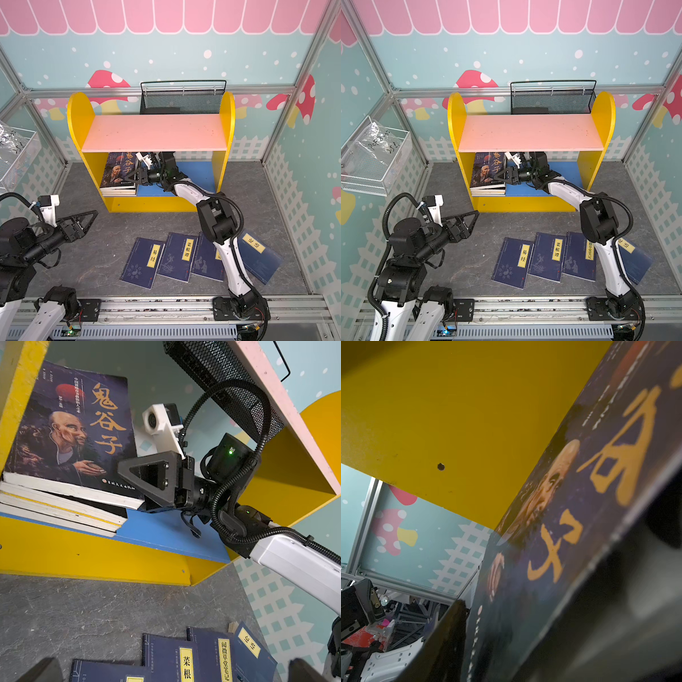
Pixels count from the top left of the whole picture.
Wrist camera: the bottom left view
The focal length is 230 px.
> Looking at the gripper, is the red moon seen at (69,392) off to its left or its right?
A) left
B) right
A) left
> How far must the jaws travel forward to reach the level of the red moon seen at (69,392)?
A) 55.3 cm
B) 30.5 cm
B) 30.5 cm
